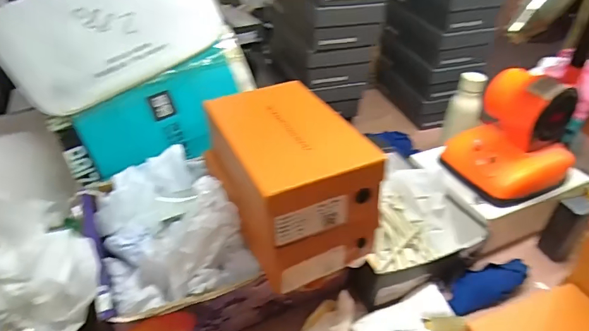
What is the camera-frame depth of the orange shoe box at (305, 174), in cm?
66.4
